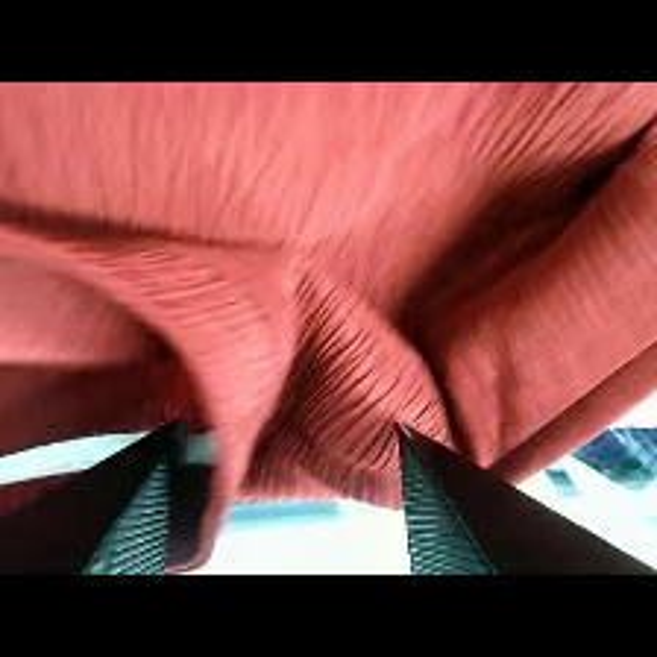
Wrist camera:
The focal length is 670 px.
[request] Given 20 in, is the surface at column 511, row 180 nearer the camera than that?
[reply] yes
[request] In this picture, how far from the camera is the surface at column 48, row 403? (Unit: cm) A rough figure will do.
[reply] Around 16 cm.
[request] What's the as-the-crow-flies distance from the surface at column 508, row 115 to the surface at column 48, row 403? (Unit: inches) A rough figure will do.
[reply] It's about 5 in.
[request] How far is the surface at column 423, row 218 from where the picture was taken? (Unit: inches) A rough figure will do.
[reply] Around 6 in.
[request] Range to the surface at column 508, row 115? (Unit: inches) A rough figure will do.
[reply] Depth: 6 in.
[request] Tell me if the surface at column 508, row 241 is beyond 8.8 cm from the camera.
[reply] yes
